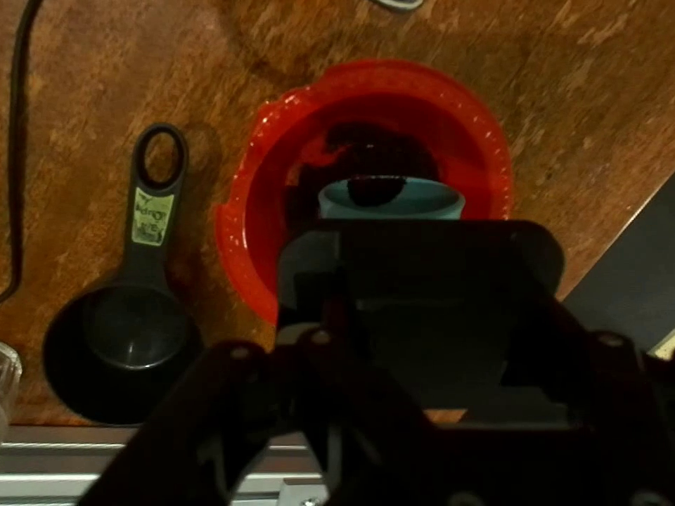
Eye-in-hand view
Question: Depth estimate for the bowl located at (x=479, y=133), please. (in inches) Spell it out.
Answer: Ten inches

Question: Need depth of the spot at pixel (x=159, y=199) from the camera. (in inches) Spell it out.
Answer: Nine inches

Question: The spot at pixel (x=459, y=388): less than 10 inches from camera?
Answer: Yes

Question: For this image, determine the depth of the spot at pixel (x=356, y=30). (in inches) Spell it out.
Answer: Ten inches

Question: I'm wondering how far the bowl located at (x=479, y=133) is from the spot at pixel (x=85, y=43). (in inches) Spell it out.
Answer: Seven inches

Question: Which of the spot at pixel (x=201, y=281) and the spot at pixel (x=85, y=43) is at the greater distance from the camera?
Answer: The spot at pixel (x=201, y=281)

